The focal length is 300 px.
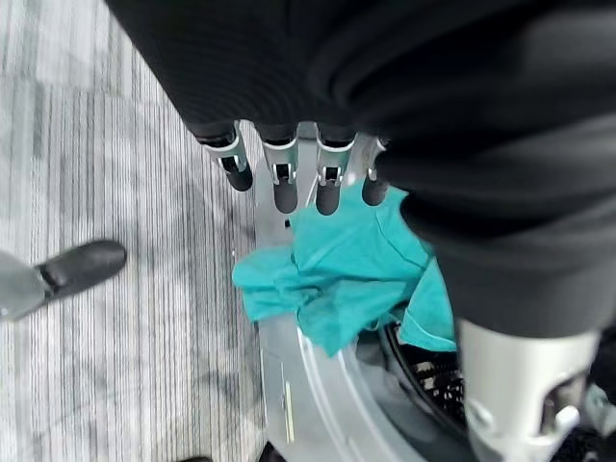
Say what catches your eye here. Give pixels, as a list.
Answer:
- teal cloth (346, 269)

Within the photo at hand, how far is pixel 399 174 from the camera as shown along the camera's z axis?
0.068 meters

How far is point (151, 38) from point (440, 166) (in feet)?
0.207

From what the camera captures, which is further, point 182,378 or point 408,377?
point 182,378

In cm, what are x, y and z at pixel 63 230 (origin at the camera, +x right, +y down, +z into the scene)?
(-38.4, -2.7, 45.9)

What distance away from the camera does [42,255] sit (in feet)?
1.461

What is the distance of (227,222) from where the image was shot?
0.589 m

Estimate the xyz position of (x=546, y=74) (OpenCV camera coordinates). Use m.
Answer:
(0.032, -0.024, 0.041)

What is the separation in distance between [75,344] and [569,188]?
1.958ft

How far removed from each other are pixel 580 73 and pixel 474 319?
51mm

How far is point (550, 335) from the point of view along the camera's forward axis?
0.062 metres

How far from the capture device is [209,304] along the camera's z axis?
1.827 feet

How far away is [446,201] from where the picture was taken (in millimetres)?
61

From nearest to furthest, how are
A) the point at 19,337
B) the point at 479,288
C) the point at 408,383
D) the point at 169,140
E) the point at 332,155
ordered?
1. the point at 479,288
2. the point at 332,155
3. the point at 408,383
4. the point at 19,337
5. the point at 169,140

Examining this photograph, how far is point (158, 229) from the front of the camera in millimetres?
525

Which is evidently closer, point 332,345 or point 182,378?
point 332,345

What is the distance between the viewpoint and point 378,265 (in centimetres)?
33.1

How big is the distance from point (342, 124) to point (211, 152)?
7.7 centimetres
